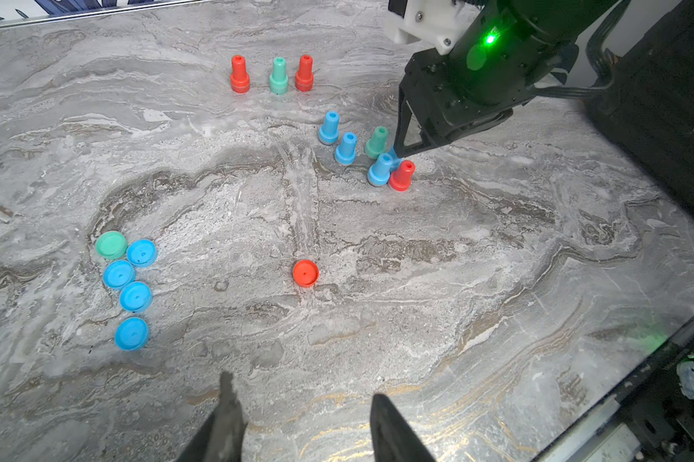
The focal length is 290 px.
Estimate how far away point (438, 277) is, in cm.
31.7
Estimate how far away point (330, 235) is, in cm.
32.4
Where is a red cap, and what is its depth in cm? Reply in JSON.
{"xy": [238, 62], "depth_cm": 37.9}
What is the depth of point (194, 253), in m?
0.298
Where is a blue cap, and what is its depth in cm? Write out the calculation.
Pixel: (133, 330)
Edge pixels: (118, 327), (146, 341)
Size in the image = sqrt((146 - 118)^2 + (341 - 327)^2) = 31 px
Actual size: about 2.8 cm
Distance = focal length * actual size / size in the image = 290 * 2.8 / 31 = 26.2 cm
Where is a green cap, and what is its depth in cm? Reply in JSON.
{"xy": [374, 147], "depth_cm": 36.4}
